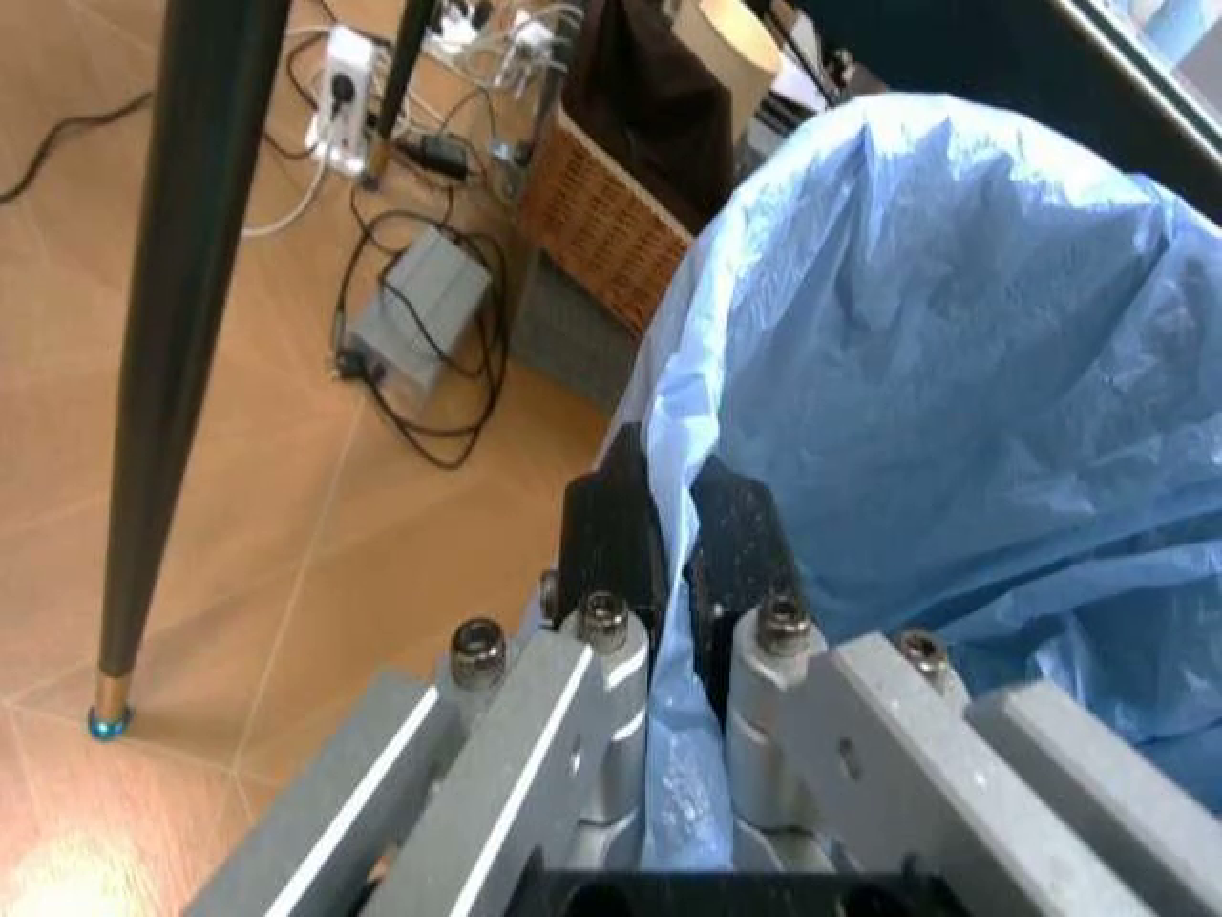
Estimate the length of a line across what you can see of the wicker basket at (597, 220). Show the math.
Real size ≈ 18.7 cm
Opposite edges: (556, 261), (636, 182)
Apparent size = √((636 - 556)² + (261 - 182)²) = 112 px
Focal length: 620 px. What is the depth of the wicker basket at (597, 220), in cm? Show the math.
Distance from the camera = focal length · real size / apparent size = 620 · 18.7 / 112 = 103.5 cm
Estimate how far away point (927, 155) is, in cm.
14.7
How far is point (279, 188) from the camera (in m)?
1.046
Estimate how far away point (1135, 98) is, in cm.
20.2
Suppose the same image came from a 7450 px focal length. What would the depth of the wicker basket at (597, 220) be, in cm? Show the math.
Distance from the camera = focal length · real size / apparent size = 7450 · 18.7 / 112 = 1243.9 cm
